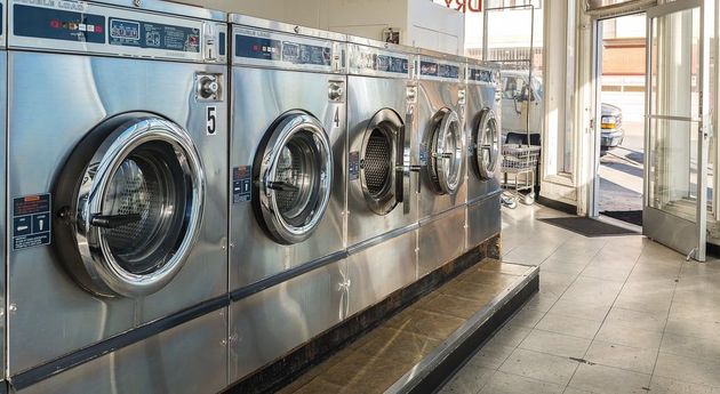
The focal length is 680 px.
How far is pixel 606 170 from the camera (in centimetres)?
1306

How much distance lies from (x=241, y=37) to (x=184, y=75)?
35 centimetres

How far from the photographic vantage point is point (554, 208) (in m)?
9.06

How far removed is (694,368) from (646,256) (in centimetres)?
284

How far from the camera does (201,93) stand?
2.33 metres

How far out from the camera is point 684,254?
248 inches

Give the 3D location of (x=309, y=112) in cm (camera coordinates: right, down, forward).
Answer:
(-22, -36, 293)

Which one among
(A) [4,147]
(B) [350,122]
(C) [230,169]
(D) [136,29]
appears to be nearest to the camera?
(A) [4,147]

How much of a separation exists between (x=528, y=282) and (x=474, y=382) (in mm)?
1532

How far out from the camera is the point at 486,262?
5.31 metres

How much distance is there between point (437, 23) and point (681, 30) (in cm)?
295

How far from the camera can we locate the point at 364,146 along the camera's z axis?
342 centimetres

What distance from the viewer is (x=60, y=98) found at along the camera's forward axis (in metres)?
1.82

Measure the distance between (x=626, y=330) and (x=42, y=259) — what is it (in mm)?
3531

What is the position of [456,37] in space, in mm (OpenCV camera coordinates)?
(765, -1267, 5406)

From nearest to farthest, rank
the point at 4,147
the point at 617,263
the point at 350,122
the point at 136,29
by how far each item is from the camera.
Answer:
the point at 4,147, the point at 136,29, the point at 350,122, the point at 617,263

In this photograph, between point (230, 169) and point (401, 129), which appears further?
point (401, 129)

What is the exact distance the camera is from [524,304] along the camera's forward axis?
4699 mm

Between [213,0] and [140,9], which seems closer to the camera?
[140,9]

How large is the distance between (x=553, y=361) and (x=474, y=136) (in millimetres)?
1894

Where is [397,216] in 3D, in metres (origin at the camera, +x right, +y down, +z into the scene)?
(0.21, 0.11, 3.84)

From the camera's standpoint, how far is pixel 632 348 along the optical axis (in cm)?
390

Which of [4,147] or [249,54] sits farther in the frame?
[249,54]
